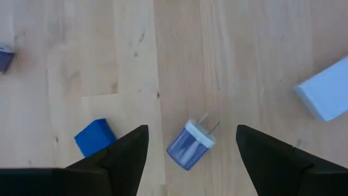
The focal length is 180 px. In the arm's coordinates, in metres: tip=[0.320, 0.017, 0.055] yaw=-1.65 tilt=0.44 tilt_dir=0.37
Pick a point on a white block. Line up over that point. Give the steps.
White block: at (326, 92)
Going straight down, the gripper lands at: (196, 124)
Error right in the picture ≈ 0.096 m
Error up in the picture ≈ 0.024 m
Picture right, in the arm's axes = (cos(yaw), sin(yaw)) = (cos(-1.65), sin(-1.65)) = (-0.079, -0.997)
Picture up, in the arm's axes = (-sin(yaw), cos(yaw)) = (0.997, -0.079)
Move = error right · picture right + error up · picture up = 0.096 · (-0.079, -0.997) + 0.024 · (0.997, -0.079) = (0.016, -0.098) m
Goal = tip + move = (0.320, 0.017) + (0.016, -0.098) = (0.336, -0.081) m
Length of the move = √(0.016² + (-0.098)²) = 0.099 m
Lined up before moving (within 0.02 m)? 0.099 ≥ 0.02, so no
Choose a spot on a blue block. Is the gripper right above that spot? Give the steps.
Blue block: at (93, 137)
Going straight down, the gripper lands at: (196, 124)
Error right in the picture ≈ -0.103 m
Error up in the picture ≈ -0.016 m
Picture right, in the arm's axes = (cos(yaw), sin(yaw)) = (cos(-1.65), sin(-1.65)) = (-0.079, -0.997)
Picture up, in the arm's axes = (-sin(yaw), cos(yaw)) = (0.997, -0.079)
Move = error right · picture right + error up · picture up = -0.103 · (-0.079, -0.997) + (-0.016) · (0.997, -0.079) = (-0.008, 0.104) m
Goal = tip + move = (0.320, 0.017) + (-0.008, 0.104) = (0.312, 0.121) m
Length of the move = √((-0.008)² + 0.104²) = 0.104 m
Lined up (within 0.02 m)? 0.104 ≥ 0.02, so no
